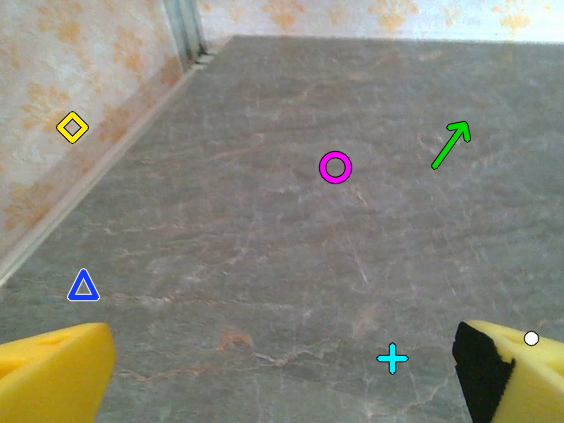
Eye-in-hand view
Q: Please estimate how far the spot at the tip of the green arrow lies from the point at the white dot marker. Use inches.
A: About 11.1 inches.
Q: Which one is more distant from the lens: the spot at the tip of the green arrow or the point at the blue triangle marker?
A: The spot at the tip of the green arrow.
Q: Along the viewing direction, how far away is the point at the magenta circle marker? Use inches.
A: About 11.4 inches from the camera.
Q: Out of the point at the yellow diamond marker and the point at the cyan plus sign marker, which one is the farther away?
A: The point at the yellow diamond marker is more distant.
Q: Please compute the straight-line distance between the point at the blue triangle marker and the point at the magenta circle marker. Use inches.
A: Straight line: 8.1 inches.
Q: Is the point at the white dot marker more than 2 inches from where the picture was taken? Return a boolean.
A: true
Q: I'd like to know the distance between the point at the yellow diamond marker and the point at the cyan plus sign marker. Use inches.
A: Close to 14.8 inches.
